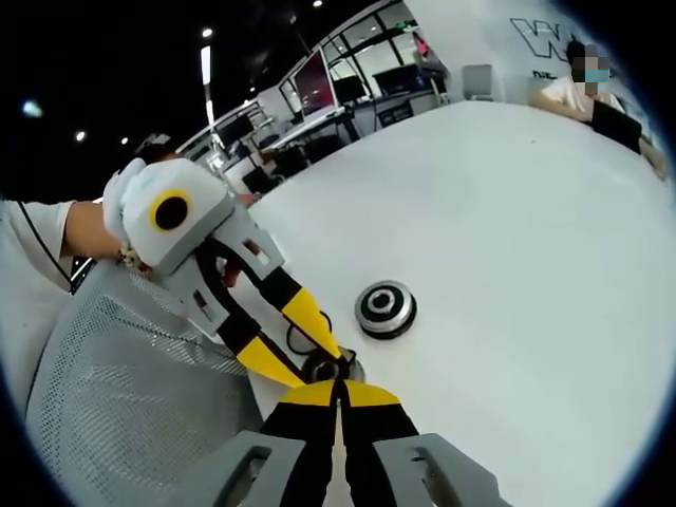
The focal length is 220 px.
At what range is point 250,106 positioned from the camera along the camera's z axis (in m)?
3.899

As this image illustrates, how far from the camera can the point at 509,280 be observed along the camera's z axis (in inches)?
5.41

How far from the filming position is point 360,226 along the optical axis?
265 mm

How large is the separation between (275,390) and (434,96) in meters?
2.638

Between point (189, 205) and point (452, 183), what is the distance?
295 millimetres

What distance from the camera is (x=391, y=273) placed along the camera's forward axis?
19.5 cm

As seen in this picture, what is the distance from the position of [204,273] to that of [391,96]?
8.001 feet

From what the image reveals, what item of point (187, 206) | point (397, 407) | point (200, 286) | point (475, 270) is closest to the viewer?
point (397, 407)

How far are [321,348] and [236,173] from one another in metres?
3.879

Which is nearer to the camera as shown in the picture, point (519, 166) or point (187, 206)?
point (187, 206)

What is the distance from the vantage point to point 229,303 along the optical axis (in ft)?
0.464

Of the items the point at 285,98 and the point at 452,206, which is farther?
the point at 285,98

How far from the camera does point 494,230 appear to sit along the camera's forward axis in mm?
176

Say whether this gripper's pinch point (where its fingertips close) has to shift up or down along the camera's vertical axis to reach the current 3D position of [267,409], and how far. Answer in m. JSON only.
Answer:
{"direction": "down", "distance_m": 0.049}

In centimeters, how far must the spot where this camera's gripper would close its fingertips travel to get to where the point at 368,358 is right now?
2.8

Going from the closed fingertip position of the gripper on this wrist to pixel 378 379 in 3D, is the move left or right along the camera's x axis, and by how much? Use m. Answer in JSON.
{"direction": "right", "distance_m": 0.021}

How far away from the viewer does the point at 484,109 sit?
523 mm

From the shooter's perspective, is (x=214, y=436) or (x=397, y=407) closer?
(x=397, y=407)

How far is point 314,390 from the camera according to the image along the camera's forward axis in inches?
3.51

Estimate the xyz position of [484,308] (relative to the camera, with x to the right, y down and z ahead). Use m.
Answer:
(0.103, 0.028, 0.134)

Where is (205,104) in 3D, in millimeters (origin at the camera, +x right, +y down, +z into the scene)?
(-2754, -3387, 2984)

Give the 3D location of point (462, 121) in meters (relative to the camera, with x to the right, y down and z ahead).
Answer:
(0.340, -0.412, 0.454)

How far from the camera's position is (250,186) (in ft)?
11.052

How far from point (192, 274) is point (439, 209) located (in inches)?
9.81

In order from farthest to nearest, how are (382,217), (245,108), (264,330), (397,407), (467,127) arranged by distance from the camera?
(245,108), (467,127), (382,217), (264,330), (397,407)

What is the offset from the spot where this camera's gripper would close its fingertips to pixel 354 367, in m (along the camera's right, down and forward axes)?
(0.005, 0.000, 0.007)

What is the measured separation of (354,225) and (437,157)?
0.705ft
